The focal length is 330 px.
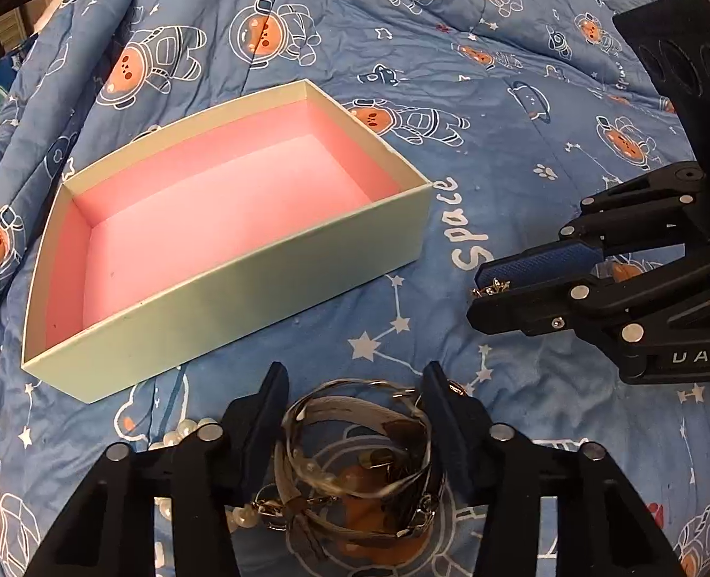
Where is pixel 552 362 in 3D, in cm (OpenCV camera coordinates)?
(9.3, 3.5, 13.3)

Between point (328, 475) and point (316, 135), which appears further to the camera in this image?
point (316, 135)

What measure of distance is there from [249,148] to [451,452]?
0.767 feet

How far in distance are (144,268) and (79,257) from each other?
0.060 meters

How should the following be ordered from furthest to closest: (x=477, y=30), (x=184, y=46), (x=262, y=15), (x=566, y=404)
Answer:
(x=477, y=30), (x=262, y=15), (x=184, y=46), (x=566, y=404)

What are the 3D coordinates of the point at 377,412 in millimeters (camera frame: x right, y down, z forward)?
(9, 47, 120)

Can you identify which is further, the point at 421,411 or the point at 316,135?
the point at 316,135

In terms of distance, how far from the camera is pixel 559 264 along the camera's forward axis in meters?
0.119

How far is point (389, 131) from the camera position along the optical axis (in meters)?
0.237

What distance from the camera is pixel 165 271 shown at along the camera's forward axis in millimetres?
169

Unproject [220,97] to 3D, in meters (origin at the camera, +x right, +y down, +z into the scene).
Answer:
(-0.132, -0.187, 0.264)

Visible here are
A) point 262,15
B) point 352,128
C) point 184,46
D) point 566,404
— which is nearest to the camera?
point 566,404

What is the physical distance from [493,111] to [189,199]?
276mm

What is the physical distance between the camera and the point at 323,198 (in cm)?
19.7

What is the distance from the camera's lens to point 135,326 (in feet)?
0.343

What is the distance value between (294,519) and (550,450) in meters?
0.084

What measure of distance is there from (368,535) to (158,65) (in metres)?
0.351

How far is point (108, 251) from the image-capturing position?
0.179 metres

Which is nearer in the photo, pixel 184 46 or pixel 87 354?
pixel 87 354

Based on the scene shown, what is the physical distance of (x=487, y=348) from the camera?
0.140 meters

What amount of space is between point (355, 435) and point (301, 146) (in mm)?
202

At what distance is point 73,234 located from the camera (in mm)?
162

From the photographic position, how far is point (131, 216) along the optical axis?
0.196 m
